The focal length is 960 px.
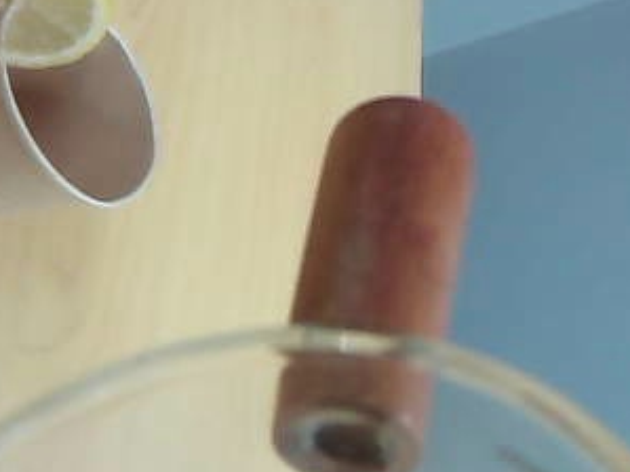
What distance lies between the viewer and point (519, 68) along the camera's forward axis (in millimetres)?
2481

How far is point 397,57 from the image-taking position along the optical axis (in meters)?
0.92

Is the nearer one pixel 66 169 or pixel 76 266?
pixel 66 169

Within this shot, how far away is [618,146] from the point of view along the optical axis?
84.72 inches

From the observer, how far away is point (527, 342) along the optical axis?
78.08 inches

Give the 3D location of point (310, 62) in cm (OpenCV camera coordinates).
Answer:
(-0.3, -13.3, 74.3)

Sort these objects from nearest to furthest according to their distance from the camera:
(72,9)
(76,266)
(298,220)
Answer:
1. (72,9)
2. (76,266)
3. (298,220)

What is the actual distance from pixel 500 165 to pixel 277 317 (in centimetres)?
178.9

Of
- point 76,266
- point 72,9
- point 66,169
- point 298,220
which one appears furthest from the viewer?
point 298,220

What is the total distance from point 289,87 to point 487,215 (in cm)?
159.8

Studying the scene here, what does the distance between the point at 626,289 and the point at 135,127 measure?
170.9cm

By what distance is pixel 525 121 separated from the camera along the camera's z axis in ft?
7.75

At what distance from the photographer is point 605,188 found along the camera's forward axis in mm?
2101

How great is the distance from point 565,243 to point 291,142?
150.1 centimetres

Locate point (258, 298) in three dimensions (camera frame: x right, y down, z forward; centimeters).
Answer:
(-3.5, 3.8, 59.7)

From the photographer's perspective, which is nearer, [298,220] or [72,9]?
[72,9]

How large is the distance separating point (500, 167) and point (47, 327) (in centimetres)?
197.4

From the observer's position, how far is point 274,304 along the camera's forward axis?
61.4 cm

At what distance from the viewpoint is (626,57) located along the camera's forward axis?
2.30 meters

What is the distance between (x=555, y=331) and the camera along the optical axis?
1.96 m

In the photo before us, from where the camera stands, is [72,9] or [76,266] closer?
[72,9]

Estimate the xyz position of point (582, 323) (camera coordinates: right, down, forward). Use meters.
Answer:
(0.553, 0.181, 1.935)

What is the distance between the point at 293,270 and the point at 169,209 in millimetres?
130
